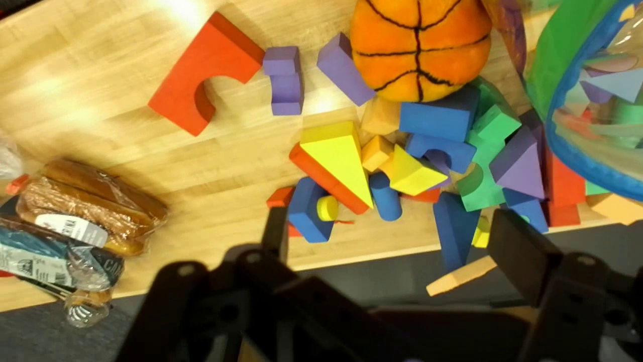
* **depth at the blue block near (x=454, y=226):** 54.1 centimetres
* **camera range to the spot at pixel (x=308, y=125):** 52.4 centimetres
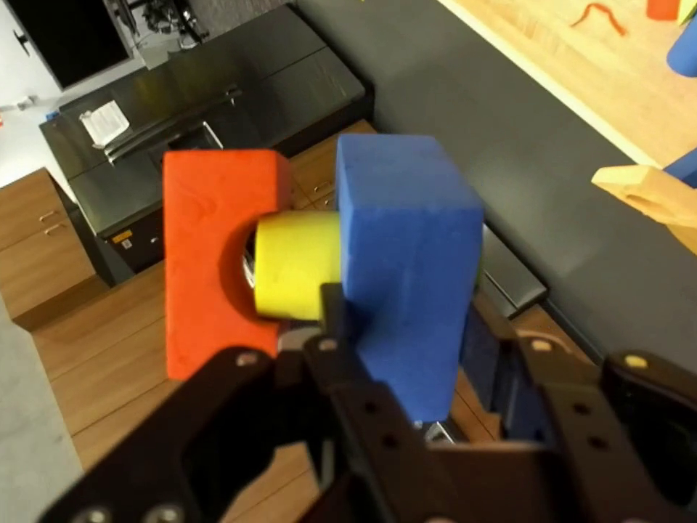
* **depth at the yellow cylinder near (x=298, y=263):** 16.4 centimetres
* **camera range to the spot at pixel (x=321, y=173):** 283.3 centimetres
